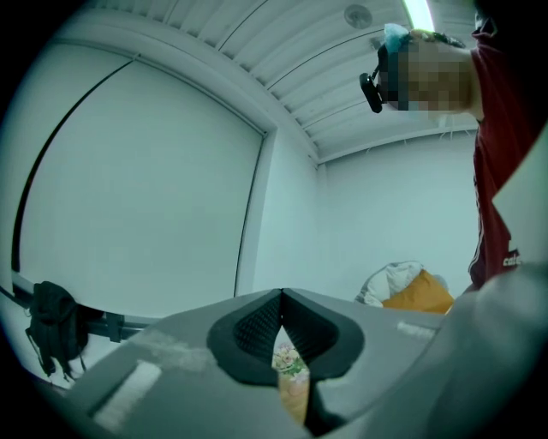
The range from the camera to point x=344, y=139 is 1.62 m.
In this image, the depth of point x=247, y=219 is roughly 1.14 m.
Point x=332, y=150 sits 1.75 m from the camera.
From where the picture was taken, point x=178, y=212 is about 0.74 m away.
